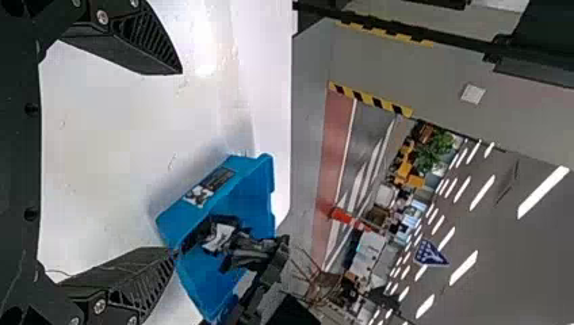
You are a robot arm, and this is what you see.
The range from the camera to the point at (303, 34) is 7 ft.
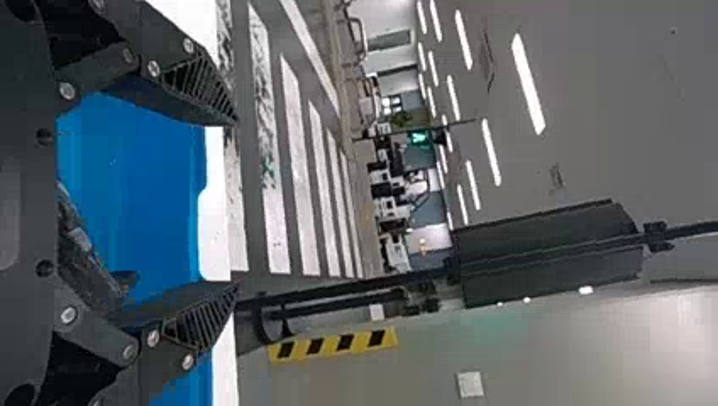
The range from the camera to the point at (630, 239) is 5 ft.
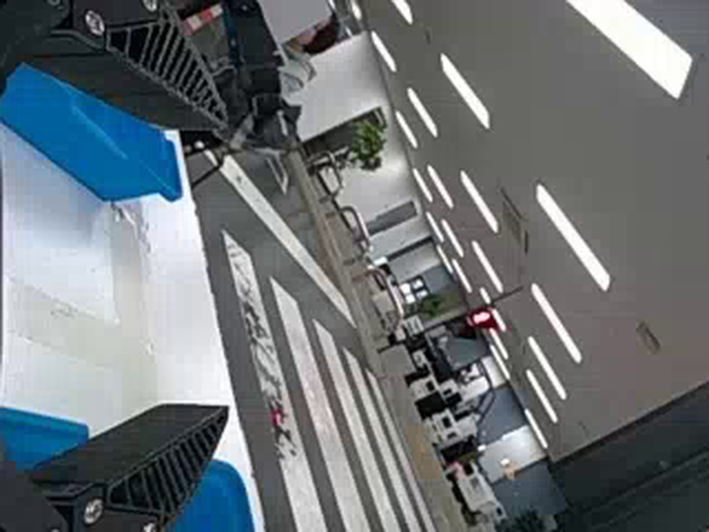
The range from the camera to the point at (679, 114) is 8 ft.
